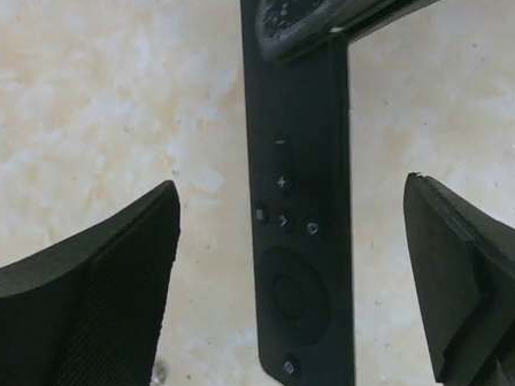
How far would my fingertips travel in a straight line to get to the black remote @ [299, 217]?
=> 1.0 centimetres
